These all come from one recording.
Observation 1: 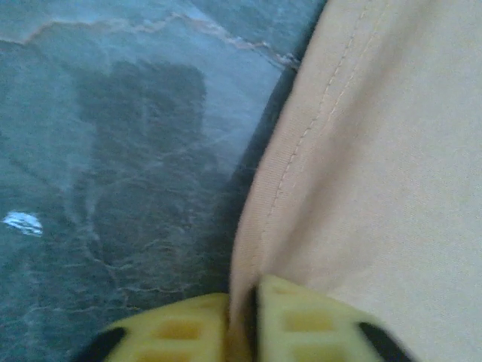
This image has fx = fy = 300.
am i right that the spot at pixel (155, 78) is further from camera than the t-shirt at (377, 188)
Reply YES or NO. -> NO.
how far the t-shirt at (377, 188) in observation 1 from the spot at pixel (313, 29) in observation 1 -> The spot at pixel (313, 29) in observation 1 lies at a distance from the t-shirt at (377, 188) in observation 1 of about 2.1 inches.
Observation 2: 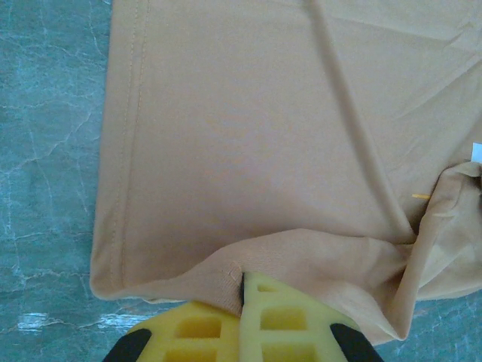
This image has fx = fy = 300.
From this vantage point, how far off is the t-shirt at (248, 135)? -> The picture puts the t-shirt at (248, 135) at a depth of 7.3 inches.
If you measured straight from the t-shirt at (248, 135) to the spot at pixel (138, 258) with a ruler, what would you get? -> Straight-line distance, the t-shirt at (248, 135) to the spot at pixel (138, 258): 3.8 inches.
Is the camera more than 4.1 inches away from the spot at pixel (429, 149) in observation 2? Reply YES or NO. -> YES.
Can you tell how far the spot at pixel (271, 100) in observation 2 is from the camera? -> From the lens, the spot at pixel (271, 100) in observation 2 is about 7.5 inches away.
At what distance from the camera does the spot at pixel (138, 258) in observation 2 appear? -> The z-distance from the camera to the spot at pixel (138, 258) in observation 2 is 6.6 inches.
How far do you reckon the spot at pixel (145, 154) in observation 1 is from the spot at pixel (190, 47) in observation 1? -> The direct distance between the spot at pixel (145, 154) in observation 1 and the spot at pixel (190, 47) in observation 1 works out to 1.1 inches.
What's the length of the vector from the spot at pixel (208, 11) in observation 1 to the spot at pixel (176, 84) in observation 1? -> The estimated distance from the spot at pixel (176, 84) in observation 1 to the spot at pixel (208, 11) in observation 1 is 0.7 inches.
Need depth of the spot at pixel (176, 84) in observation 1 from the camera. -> The z-distance from the camera to the spot at pixel (176, 84) in observation 1 is 2.8 inches.
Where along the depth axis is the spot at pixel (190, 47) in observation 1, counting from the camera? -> The z-distance from the camera to the spot at pixel (190, 47) in observation 1 is 2.8 inches.
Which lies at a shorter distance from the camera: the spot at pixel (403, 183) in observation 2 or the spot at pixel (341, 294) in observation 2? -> Of the spot at pixel (403, 183) in observation 2 and the spot at pixel (341, 294) in observation 2, the one in front from the camera's view is the spot at pixel (341, 294) in observation 2.
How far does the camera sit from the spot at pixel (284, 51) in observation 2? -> The spot at pixel (284, 51) in observation 2 has a depth from the camera of 7.5 inches.
